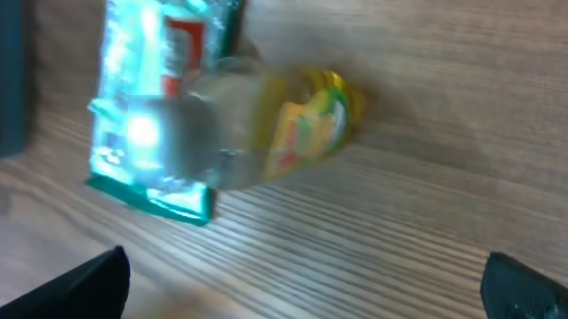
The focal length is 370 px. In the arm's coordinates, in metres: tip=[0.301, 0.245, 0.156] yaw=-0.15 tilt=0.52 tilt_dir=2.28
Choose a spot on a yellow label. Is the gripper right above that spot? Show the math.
Yellow label: pixel (285, 135)
Going straight down, the gripper lands at: (404, 165)
Error right in the image ≈ -0.039 m
Error up in the image ≈ 0.028 m
Image right, in the arm's axes = (cos(yaw), sin(yaw)) = (cos(-0.15), sin(-0.15)) = (0.989, -0.149)
Image up, in the arm's axes = (-sin(yaw), cos(yaw)) = (0.149, 0.989)
Move = error right · image right + error up · image up = -0.039 · (0.989, -0.149) + 0.028 · (0.149, 0.989) = (-0.034, 0.034) m
Goal = tip + move = (0.301, 0.245) + (-0.034, 0.034) = (0.267, 0.279) m
Length of the move = √((-0.034)² + 0.034²) = 0.048 m
Lined up (within 0.02 m)? 0.048 ≥ 0.02, so no
